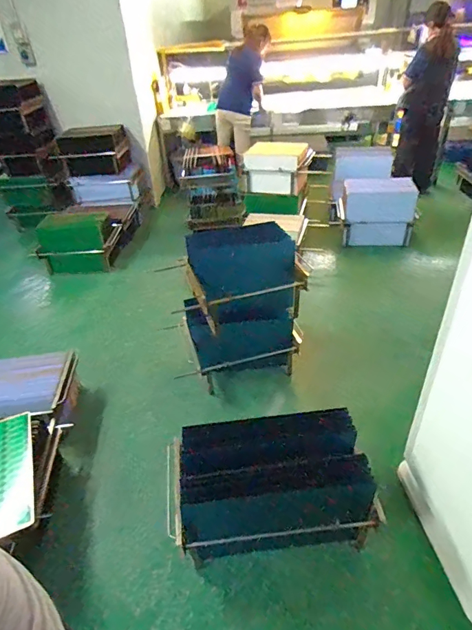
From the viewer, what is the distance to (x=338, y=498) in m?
1.37

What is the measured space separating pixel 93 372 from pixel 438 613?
1778 mm

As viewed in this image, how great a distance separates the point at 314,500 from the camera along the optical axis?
139.0 cm

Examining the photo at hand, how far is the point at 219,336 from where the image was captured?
1.99 meters

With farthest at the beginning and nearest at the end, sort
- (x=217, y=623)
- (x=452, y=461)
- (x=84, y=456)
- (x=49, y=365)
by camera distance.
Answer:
1. (x=49, y=365)
2. (x=84, y=456)
3. (x=452, y=461)
4. (x=217, y=623)

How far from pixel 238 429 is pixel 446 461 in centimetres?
70.6

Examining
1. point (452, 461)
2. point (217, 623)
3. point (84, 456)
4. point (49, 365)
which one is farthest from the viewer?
point (49, 365)

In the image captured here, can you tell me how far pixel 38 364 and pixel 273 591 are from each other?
4.854ft

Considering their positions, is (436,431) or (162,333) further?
(162,333)

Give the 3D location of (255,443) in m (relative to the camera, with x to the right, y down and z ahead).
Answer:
(0.069, 0.458, 1.462)

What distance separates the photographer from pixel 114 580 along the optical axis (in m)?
1.37

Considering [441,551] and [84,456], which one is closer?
[441,551]

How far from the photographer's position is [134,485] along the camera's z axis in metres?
1.69

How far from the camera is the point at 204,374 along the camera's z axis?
2.00 m

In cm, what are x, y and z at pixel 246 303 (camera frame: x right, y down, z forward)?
(4.9, -5.2, 194.8)

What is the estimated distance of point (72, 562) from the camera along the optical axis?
4.661 feet

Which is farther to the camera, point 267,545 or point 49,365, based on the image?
point 49,365

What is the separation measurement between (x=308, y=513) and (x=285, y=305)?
0.91 m

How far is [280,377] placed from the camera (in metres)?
2.06

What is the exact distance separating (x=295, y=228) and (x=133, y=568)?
221.6 cm

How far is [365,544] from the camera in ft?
4.49

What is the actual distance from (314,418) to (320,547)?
1.353ft

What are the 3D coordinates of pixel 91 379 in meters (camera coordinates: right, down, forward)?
(-0.768, 0.347, 2.180)
